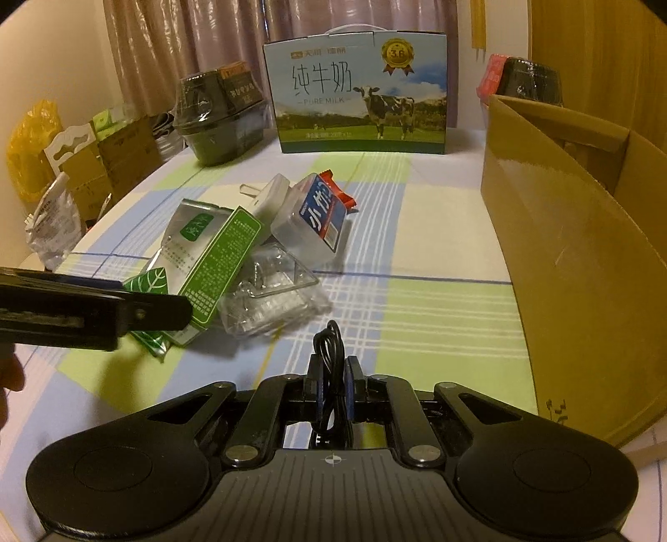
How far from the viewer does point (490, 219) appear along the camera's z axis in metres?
0.31

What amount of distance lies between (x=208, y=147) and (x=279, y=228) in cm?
33.7

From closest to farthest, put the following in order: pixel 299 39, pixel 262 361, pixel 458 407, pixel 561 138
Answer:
pixel 458 407 < pixel 262 361 < pixel 561 138 < pixel 299 39

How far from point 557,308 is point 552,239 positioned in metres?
0.04

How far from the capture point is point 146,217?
40.3 cm

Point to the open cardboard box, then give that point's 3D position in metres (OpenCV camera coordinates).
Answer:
[584, 259], at (0.124, -0.014, 0.116)

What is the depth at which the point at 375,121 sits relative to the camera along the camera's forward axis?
42.9 centimetres

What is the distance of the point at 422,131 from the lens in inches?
16.63

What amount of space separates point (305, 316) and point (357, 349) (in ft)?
0.17

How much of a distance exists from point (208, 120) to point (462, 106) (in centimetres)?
109.2

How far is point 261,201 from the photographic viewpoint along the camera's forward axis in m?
0.28

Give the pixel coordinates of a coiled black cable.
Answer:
[329,346]

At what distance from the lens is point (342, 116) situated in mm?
432

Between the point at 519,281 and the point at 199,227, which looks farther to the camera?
the point at 199,227

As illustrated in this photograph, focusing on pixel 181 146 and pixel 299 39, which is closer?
pixel 299 39

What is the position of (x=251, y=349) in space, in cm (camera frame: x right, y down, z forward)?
(-5.9, 4.5, 22.1)

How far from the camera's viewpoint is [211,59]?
1145 millimetres

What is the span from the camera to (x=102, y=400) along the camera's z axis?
0.19 meters

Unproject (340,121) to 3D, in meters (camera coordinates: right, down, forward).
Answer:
(0.014, -0.261, 0.439)
